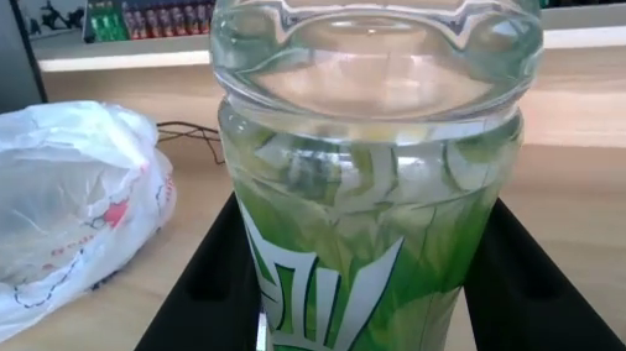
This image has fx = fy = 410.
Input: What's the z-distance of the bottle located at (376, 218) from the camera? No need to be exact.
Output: roughly 8 cm
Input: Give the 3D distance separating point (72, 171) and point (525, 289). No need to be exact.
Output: roughly 62 cm
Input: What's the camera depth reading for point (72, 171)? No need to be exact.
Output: roughly 57 cm
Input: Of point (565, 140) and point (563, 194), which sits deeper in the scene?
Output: point (565, 140)
